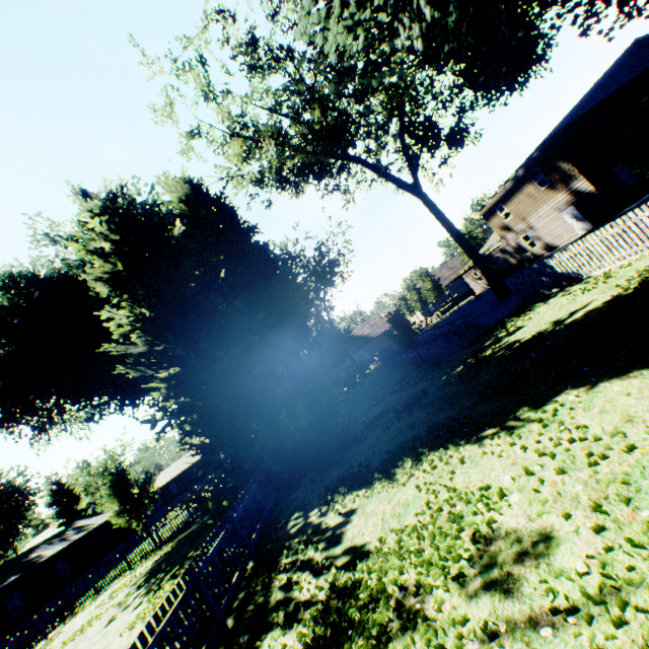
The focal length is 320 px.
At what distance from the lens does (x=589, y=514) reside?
10.6 feet

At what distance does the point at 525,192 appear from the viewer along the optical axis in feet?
87.5

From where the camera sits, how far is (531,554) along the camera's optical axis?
3248mm

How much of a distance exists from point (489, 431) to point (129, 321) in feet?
42.3

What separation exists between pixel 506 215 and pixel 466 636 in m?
36.8

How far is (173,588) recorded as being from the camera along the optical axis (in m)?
5.45

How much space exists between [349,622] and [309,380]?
29.5 ft

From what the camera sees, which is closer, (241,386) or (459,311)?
(241,386)

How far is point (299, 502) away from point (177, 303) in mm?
8326

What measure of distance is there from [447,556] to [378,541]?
4.95 feet

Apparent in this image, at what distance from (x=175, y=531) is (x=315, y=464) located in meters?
16.5

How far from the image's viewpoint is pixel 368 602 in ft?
13.4

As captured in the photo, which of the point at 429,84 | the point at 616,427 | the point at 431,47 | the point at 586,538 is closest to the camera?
the point at 586,538

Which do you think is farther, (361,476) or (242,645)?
(361,476)

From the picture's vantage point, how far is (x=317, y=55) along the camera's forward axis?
1606cm

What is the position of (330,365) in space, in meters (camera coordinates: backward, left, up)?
(-27.14, -0.47, -3.43)

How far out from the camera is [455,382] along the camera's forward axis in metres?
10.7

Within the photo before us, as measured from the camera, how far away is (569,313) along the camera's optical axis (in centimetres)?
937

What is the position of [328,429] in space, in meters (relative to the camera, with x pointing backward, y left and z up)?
(-12.63, -0.14, -4.09)

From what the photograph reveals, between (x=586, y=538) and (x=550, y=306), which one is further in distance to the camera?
(x=550, y=306)

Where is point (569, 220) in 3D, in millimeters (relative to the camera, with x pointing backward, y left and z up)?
(-24938, -18820, 7988)

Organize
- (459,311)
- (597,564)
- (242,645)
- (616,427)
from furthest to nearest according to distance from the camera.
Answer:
(459,311) > (242,645) > (616,427) > (597,564)

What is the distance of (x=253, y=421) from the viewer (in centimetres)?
1369
